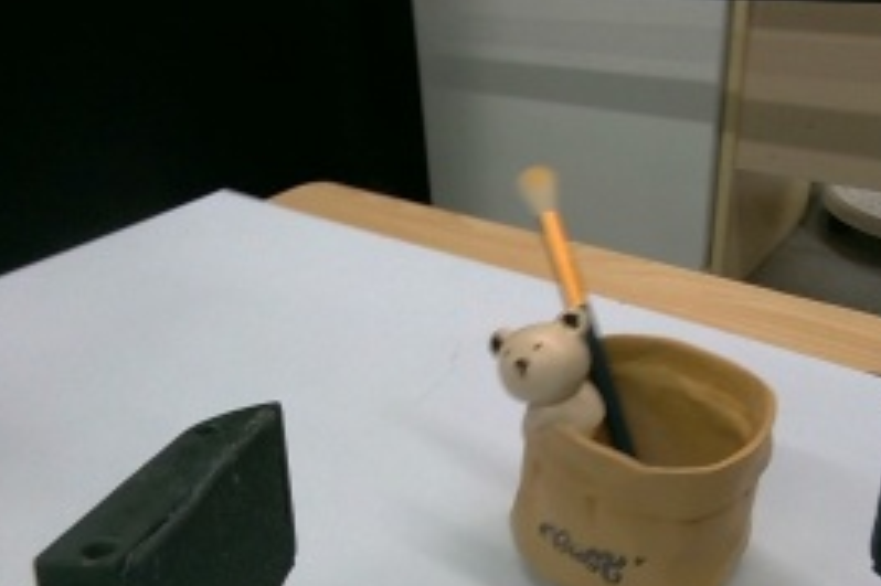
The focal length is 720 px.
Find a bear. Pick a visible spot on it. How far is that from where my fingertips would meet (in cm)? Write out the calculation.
Where the fingertips would meet: pixel (575, 435), depth ≈ 11.2 cm
Bear: pixel (541, 352), depth ≈ 20.7 cm
Ahead = object depth − fingertip depth = 20.7 − 11.2 = 9.5 cm
Right of the fingertips ≈ -0.2 cm
Down from the fingertips ≈ -1.8 cm
Distance = √(ahead² + right² + down²) = √(9.5² + (-0.2)² + (-1.8)²) = 9.7 cm
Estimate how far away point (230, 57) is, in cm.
119.5
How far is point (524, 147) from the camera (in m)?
1.607
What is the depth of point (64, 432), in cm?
35.8
